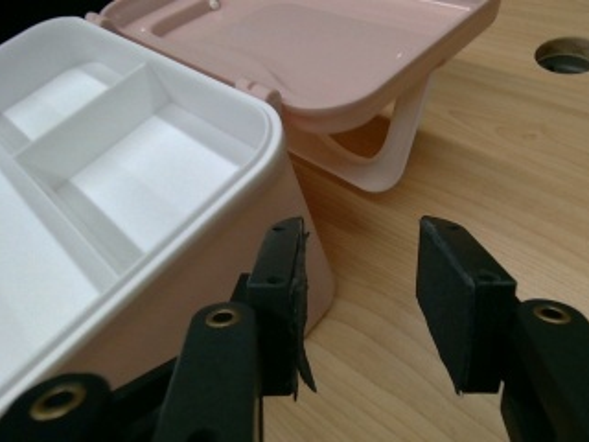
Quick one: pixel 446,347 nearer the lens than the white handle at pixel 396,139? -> yes
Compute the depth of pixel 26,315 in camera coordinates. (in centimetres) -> 16.1 cm
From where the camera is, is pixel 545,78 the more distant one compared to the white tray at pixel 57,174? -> yes
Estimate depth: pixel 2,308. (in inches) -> 6.5 in
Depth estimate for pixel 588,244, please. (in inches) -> 8.6 in
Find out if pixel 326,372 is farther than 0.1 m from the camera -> yes
